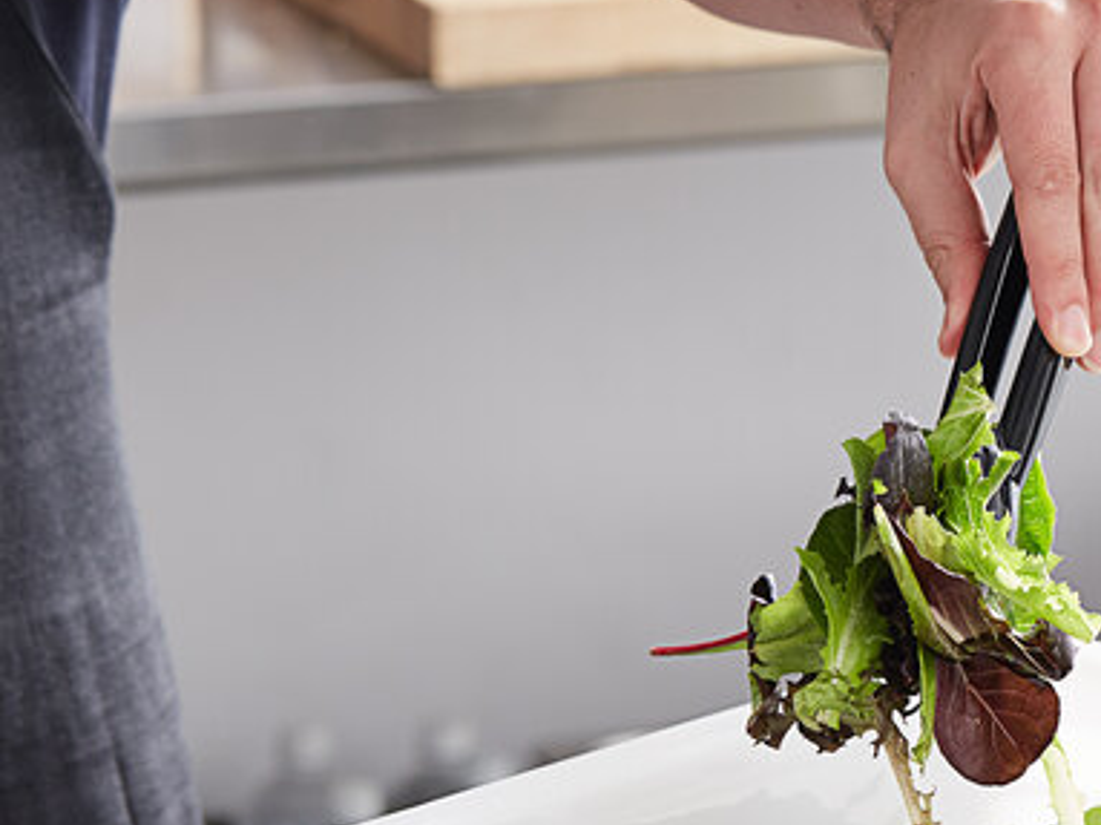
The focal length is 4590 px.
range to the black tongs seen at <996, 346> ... 1.60 m
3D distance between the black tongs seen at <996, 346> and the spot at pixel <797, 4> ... 0.39 m
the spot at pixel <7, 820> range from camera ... 2.05 m
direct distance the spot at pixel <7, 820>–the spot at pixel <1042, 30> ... 0.68 m
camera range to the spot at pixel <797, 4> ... 1.94 m
